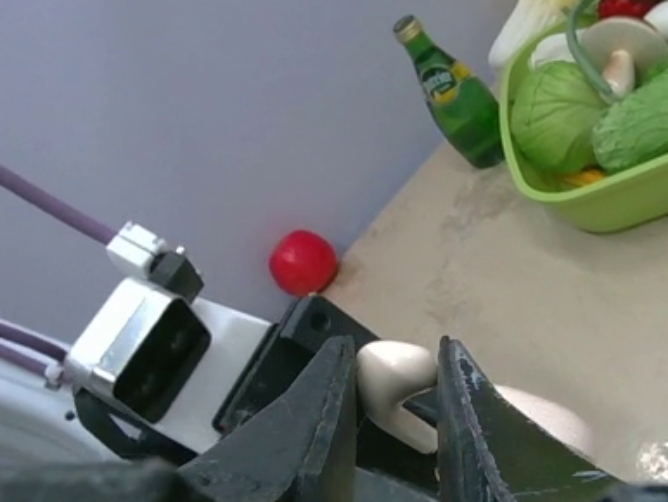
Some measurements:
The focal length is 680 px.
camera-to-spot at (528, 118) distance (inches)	23.6
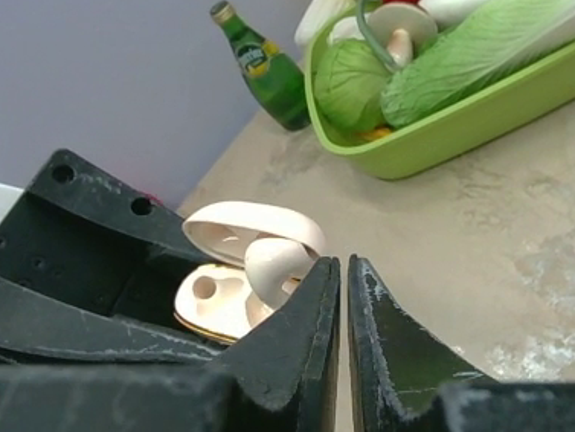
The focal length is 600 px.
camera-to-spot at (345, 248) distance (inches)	24.3
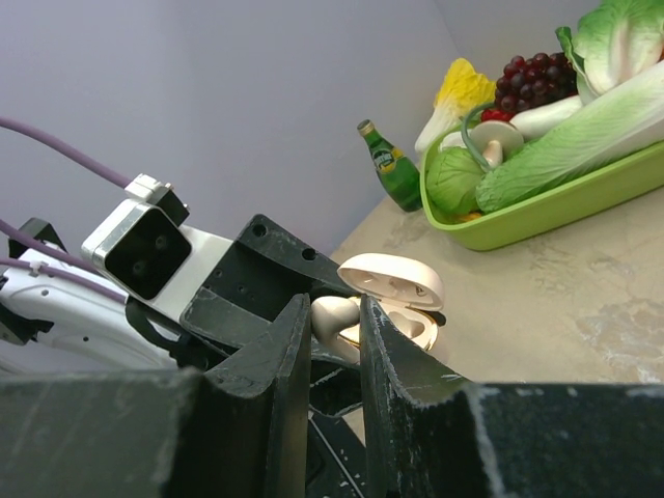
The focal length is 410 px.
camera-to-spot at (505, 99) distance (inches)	24.2
